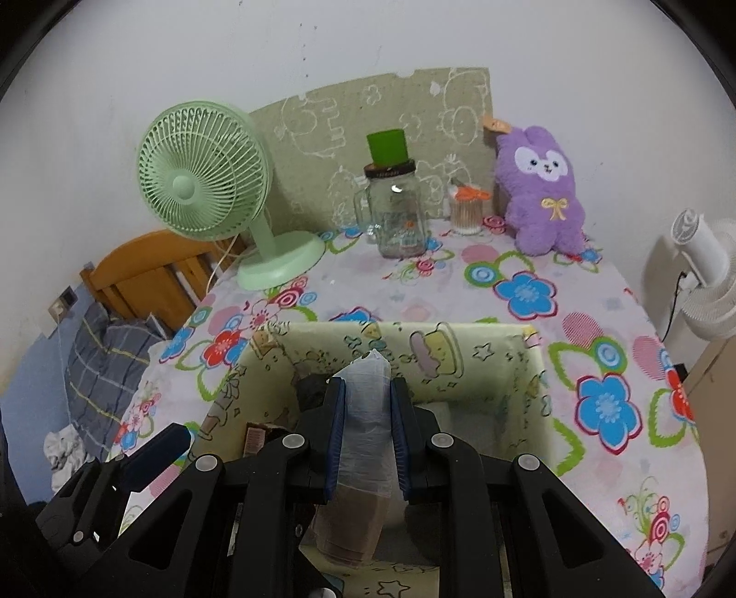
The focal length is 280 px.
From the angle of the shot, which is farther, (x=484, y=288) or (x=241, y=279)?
(x=241, y=279)

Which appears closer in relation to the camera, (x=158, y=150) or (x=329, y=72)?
(x=158, y=150)

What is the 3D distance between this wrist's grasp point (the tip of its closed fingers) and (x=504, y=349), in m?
0.093

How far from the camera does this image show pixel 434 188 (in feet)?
1.537

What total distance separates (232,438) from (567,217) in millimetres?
463

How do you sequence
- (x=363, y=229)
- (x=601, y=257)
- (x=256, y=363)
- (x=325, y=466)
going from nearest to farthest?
(x=325, y=466) → (x=256, y=363) → (x=601, y=257) → (x=363, y=229)

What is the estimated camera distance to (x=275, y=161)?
47.3 cm

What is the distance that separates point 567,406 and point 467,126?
1.438 ft

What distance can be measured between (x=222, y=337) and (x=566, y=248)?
20.50 inches

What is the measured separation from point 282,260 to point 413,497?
443mm

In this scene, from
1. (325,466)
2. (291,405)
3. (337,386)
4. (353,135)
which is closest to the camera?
(325,466)

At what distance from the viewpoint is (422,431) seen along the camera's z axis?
86mm

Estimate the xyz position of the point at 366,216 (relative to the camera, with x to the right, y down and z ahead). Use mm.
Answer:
(2, -192, 529)

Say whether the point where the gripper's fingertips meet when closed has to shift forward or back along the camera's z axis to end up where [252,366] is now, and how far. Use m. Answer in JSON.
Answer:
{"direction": "forward", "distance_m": 0.061}

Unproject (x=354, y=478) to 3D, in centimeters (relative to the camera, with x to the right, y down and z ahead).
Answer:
(-0.4, 6.6, 10.1)

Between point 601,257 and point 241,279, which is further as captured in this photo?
point 241,279

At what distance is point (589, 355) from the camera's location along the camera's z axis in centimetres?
22.1

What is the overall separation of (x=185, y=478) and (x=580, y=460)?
9.91 inches

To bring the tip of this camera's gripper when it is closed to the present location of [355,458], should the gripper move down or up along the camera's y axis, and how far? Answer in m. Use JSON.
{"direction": "down", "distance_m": 0.022}

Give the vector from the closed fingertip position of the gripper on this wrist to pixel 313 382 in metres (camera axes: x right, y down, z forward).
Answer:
(-0.035, 0.007, 0.048)

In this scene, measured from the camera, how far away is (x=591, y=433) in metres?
0.167

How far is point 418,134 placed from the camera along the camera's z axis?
40.5cm

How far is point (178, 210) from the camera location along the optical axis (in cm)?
30.6

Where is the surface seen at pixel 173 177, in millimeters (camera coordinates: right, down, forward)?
(-246, -176, 268)

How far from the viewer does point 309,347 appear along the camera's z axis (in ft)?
0.662

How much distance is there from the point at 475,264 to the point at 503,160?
0.583 ft

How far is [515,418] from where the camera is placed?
14.4 centimetres
